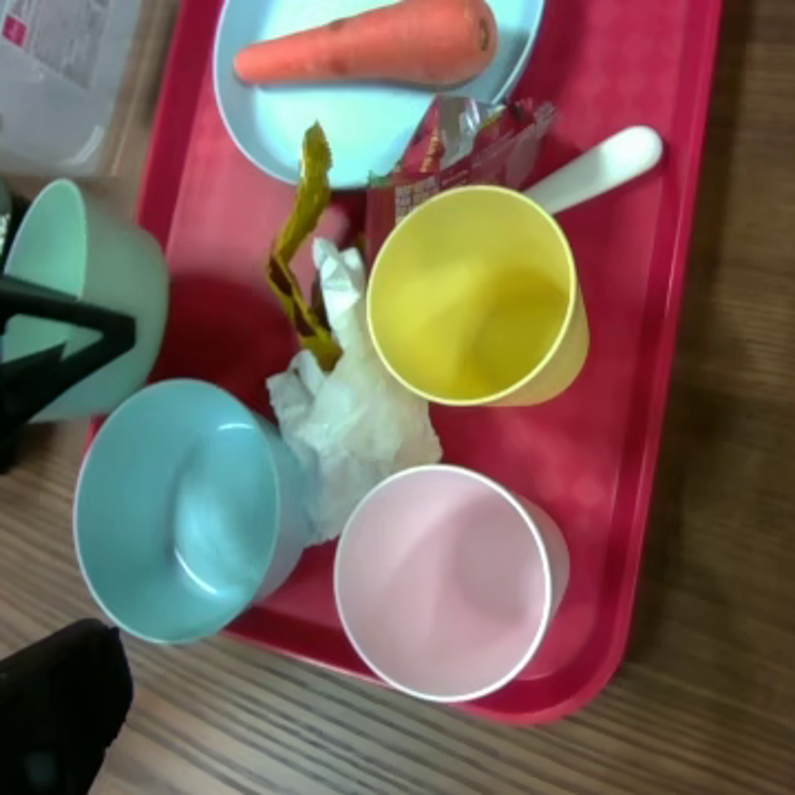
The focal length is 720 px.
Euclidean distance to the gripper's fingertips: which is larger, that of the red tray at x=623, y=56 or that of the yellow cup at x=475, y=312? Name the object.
The red tray.

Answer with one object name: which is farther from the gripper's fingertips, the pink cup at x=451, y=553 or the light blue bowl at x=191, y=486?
The light blue bowl.

